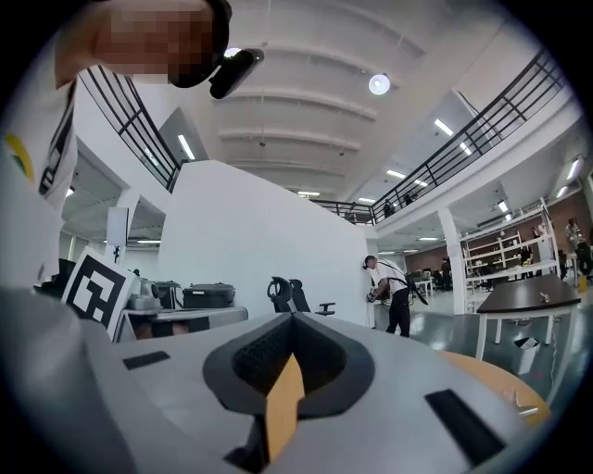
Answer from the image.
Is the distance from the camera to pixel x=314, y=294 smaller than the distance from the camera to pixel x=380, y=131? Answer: yes
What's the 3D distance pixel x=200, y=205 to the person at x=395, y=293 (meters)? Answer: roughly 3.65 metres
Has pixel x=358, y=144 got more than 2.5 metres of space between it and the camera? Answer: yes
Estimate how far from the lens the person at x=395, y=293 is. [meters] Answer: roughly 1.87 metres
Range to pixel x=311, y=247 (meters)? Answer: roughly 2.48 metres
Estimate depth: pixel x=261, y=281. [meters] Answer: roughly 2.10 metres
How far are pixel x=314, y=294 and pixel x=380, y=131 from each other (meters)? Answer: roughly 5.80 metres
